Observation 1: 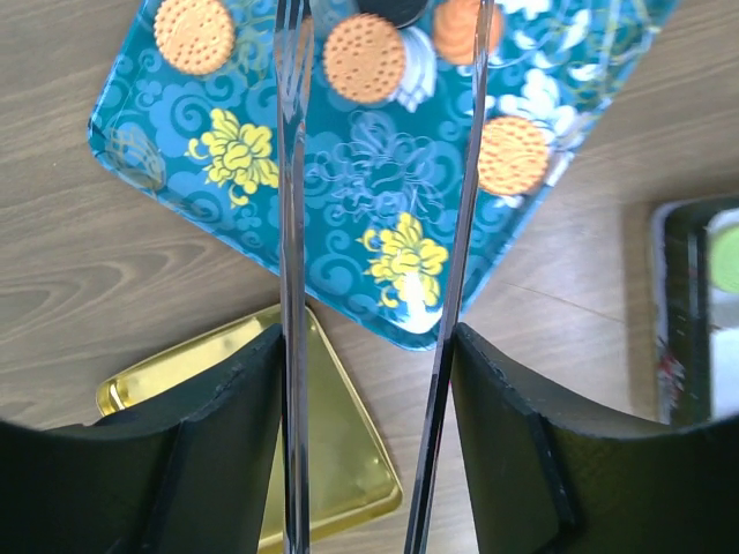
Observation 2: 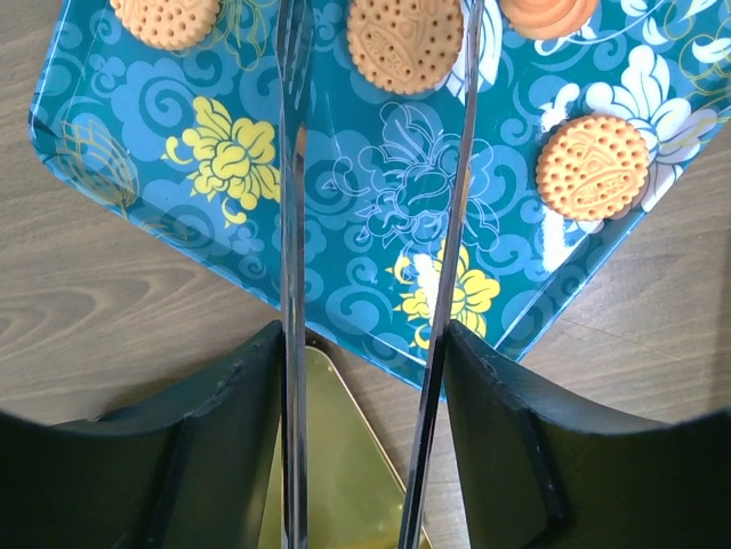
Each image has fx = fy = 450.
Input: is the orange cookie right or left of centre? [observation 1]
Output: left
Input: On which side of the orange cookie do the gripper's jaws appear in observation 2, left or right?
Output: left
